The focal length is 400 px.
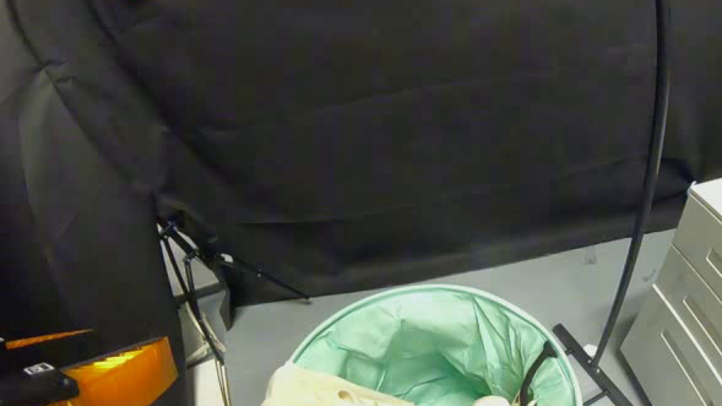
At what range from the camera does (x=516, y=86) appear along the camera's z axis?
82.9 cm

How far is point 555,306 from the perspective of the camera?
1.02 m

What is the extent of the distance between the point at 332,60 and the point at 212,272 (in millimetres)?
811

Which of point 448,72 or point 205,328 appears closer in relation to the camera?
point 448,72

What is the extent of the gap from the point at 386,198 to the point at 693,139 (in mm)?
1009

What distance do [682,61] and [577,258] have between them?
802 mm

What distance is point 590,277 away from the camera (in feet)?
3.48

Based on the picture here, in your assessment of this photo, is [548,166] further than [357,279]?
No

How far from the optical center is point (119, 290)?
2.819 ft

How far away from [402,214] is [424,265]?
23.2 centimetres

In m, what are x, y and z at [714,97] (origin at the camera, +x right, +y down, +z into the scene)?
(1.062, -0.423, 0.802)

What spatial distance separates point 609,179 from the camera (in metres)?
0.99

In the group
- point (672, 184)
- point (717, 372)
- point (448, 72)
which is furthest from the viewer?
point (672, 184)

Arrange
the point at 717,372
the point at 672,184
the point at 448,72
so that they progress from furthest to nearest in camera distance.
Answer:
the point at 672,184, the point at 448,72, the point at 717,372

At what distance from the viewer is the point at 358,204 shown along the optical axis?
1051 mm

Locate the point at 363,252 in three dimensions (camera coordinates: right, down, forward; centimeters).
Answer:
(0.6, 16.5, 116.2)

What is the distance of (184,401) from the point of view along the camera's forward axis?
2.932 feet

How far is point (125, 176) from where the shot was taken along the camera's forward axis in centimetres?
89.7

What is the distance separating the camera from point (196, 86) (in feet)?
2.67

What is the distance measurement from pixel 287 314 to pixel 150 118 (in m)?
0.81

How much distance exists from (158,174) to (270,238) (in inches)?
15.32

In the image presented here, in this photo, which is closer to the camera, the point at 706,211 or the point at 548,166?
the point at 706,211

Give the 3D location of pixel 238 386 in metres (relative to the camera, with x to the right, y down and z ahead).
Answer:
(-0.391, 0.610, 1.022)
